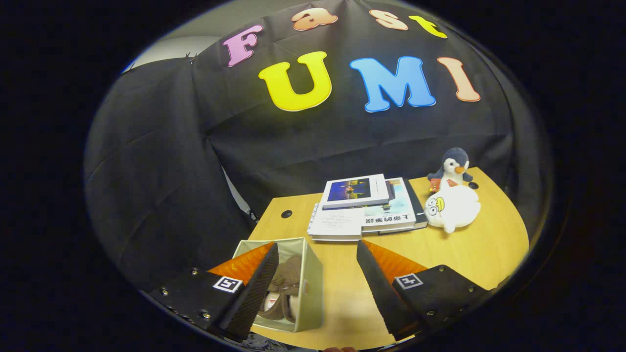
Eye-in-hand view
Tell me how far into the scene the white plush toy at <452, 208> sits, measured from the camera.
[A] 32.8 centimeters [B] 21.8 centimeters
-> A
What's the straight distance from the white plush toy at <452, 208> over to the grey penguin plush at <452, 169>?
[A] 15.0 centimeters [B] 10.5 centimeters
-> A
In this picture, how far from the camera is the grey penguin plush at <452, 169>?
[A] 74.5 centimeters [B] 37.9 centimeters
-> B
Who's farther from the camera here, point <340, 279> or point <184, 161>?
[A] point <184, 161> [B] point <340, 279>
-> A
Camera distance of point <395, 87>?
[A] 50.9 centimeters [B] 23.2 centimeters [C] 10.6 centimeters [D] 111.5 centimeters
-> A
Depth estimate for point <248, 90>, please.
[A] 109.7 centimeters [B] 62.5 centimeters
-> B
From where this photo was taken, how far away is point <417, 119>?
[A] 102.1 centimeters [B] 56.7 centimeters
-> B
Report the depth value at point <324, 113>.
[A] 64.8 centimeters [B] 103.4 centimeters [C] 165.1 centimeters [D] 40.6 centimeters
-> A
